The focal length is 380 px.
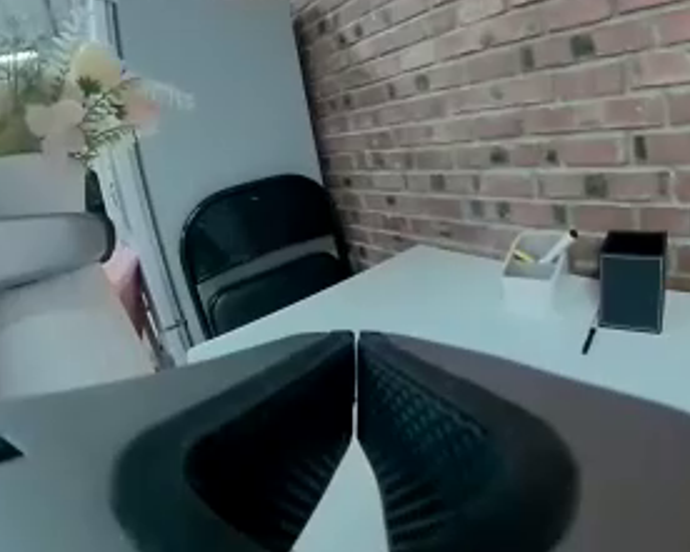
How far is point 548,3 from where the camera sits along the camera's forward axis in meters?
0.450

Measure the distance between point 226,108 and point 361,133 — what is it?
371 millimetres

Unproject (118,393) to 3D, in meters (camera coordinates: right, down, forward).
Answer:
(-0.047, 0.027, 0.078)

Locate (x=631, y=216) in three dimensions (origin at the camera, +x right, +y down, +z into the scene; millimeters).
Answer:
(464, -70, 522)

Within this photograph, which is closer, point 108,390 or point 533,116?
point 108,390

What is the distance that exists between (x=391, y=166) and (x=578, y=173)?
48.6 centimetres

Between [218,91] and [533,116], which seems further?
[218,91]

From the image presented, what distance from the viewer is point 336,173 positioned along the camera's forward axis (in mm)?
1159

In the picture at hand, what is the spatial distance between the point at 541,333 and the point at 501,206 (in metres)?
0.294

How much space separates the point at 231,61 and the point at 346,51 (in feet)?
1.031

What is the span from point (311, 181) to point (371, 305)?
17.65 inches

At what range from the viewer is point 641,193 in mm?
493

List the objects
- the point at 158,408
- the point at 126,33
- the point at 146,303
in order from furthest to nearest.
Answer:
the point at 146,303
the point at 126,33
the point at 158,408

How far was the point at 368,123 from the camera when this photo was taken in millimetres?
939

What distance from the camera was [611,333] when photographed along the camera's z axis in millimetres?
481

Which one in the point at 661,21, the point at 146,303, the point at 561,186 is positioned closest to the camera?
the point at 661,21

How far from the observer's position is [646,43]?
1.231 ft

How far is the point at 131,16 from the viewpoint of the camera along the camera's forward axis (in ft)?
2.247

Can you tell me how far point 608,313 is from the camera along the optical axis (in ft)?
1.570

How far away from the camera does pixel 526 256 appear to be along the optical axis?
0.628m

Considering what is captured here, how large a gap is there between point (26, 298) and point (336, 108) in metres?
1.007

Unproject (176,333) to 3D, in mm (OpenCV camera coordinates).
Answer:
(-418, 158, 945)
